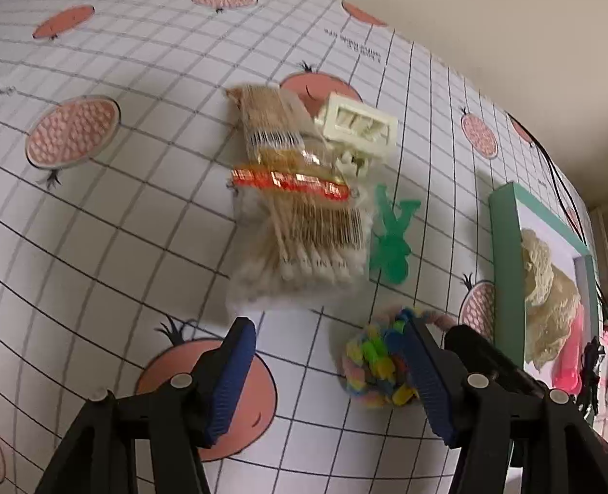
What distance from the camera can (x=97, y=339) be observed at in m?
0.113

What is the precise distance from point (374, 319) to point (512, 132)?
36.6cm

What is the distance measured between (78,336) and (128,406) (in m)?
0.074

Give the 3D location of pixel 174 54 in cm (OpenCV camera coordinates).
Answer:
(-10.3, -14.7, 17.7)

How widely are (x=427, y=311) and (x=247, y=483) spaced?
146 millimetres

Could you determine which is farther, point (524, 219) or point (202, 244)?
point (524, 219)

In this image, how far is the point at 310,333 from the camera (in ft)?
0.491

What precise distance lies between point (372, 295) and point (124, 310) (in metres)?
0.135

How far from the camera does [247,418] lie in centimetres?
12.5

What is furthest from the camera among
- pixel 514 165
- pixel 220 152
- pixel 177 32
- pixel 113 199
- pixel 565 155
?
pixel 565 155

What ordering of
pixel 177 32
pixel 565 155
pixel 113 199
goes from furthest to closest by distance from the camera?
pixel 565 155 → pixel 177 32 → pixel 113 199

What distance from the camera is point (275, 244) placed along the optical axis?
0.125m

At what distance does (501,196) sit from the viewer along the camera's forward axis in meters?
0.224

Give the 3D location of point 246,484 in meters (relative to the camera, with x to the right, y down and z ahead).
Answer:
(-0.032, 0.119, 0.112)

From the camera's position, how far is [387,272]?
16.9 cm

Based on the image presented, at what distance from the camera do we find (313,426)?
0.133m

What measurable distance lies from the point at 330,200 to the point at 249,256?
1.86 inches

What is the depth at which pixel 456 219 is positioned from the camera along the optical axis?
215 millimetres

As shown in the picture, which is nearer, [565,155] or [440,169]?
[440,169]

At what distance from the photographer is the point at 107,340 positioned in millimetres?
115

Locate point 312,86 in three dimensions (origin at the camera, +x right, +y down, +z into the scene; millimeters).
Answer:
(4, -125, 208)

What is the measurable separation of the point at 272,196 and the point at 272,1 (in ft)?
0.864

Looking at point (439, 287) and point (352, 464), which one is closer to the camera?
point (352, 464)
